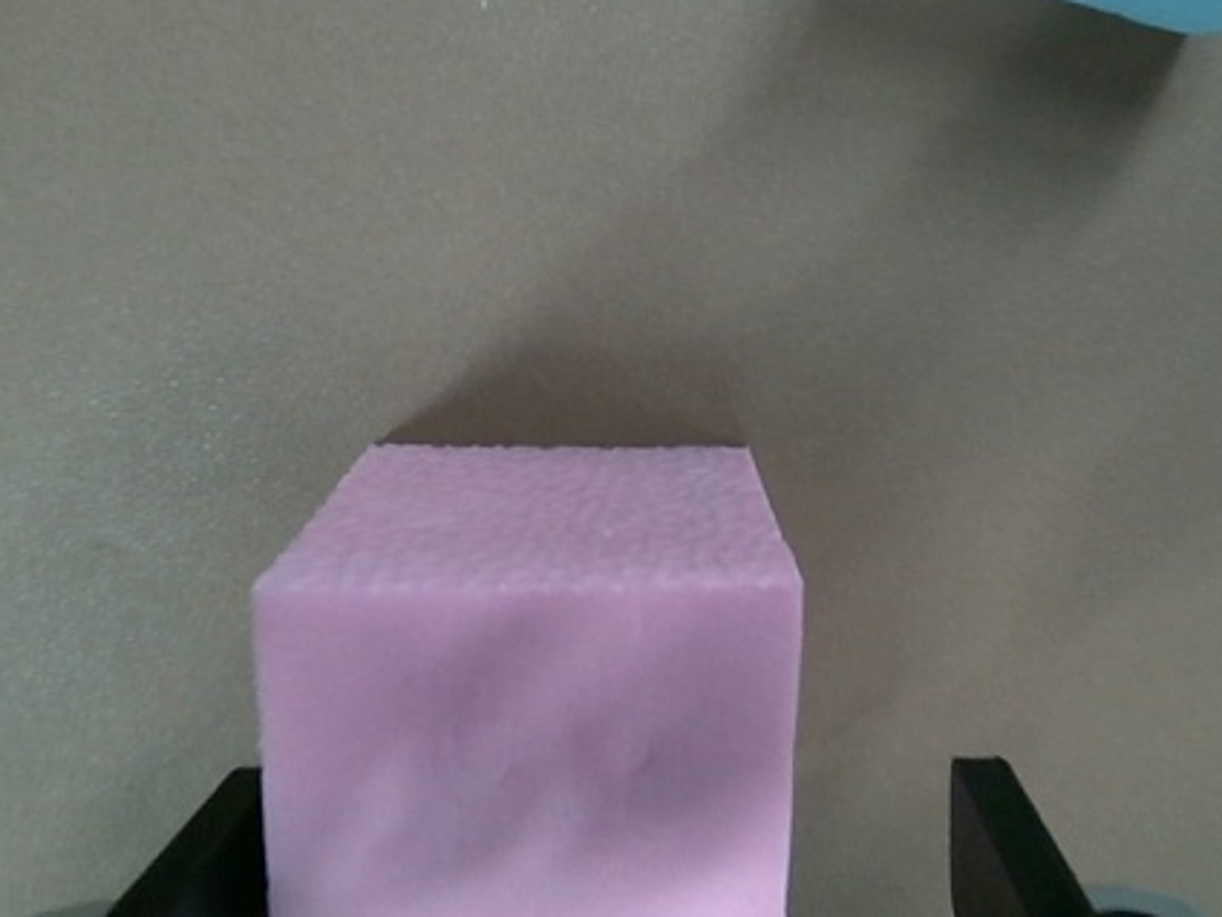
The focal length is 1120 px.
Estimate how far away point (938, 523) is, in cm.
18.1
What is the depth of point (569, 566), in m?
0.120
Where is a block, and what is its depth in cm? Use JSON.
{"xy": [525, 653], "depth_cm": 11.5}
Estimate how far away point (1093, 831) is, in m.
0.195
